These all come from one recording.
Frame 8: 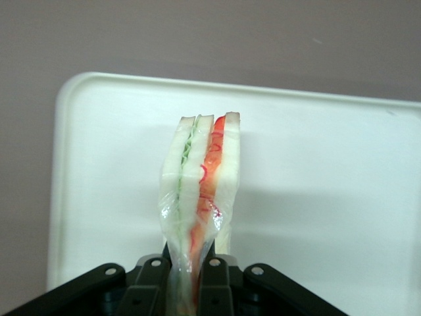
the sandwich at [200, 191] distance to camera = 13.8 cm
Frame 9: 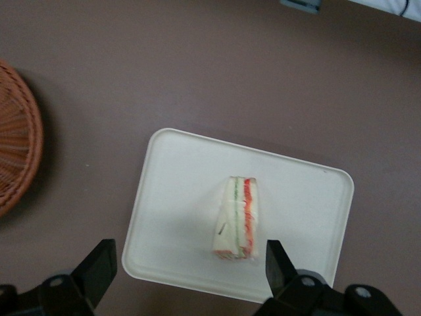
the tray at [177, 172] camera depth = 45.0 cm
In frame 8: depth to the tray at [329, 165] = 25.8 cm
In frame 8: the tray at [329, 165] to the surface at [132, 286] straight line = 22.5 cm
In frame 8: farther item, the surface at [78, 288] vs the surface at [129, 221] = The surface at [129, 221]
